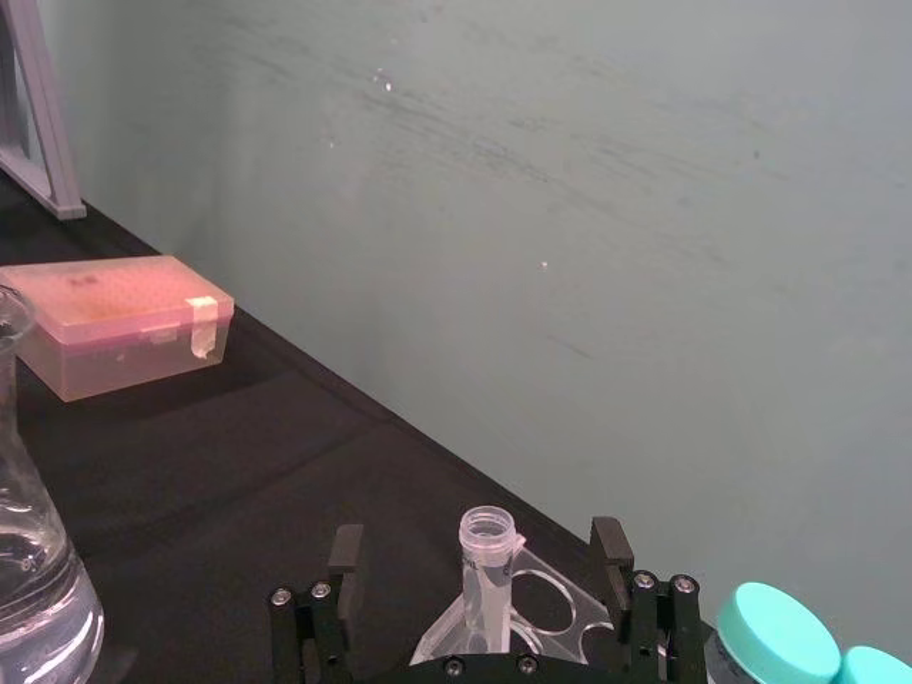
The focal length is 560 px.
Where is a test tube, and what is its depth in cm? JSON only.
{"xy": [486, 527], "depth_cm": 19.0}
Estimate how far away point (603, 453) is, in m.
0.746
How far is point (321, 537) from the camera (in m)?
0.308
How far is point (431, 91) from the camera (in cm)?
74.9
